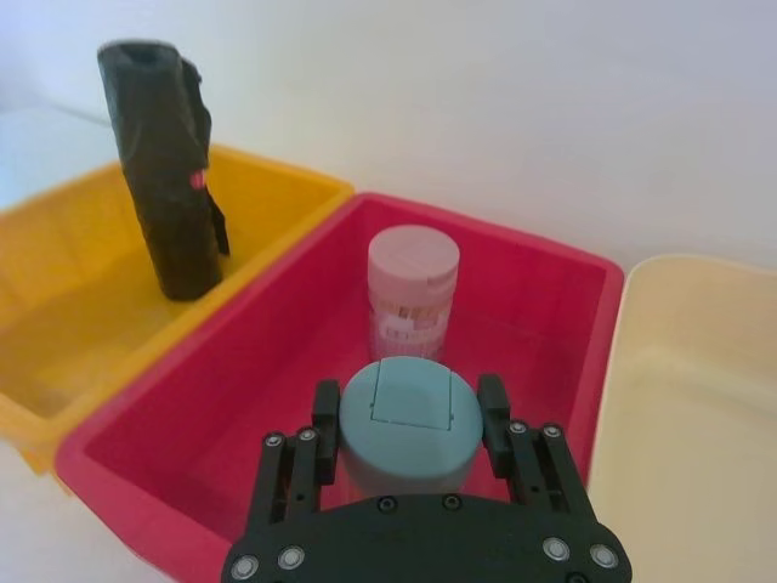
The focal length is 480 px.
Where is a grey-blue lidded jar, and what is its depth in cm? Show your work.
Location: (407, 428)
Endpoints: (340, 427), (482, 422)
Size in pixels = sqrt((482 - 340)^2 + (427 - 422)^2) = 142 px
Actual size ≈ 4.7 cm
Distance = focal length * actual size / size in pixels = 480 * 4.7 / 142 = 15.9 cm
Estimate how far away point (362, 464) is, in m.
0.149
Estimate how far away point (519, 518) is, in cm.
10.6
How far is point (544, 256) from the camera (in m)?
0.297
